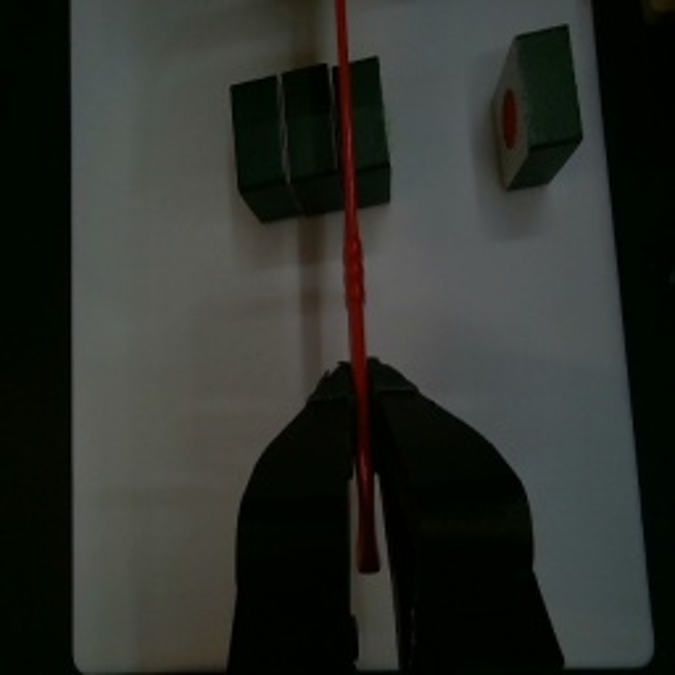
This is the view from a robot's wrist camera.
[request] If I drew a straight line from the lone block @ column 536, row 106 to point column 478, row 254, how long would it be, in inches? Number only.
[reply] 2.1
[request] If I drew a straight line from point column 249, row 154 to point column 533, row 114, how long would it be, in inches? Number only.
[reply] 4.6
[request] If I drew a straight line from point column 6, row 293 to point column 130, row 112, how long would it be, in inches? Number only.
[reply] 4.0
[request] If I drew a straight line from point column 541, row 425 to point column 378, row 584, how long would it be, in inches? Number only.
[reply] 3.7
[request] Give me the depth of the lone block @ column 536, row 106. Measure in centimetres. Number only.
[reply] 16.2
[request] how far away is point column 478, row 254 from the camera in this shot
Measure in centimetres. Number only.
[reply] 19.5
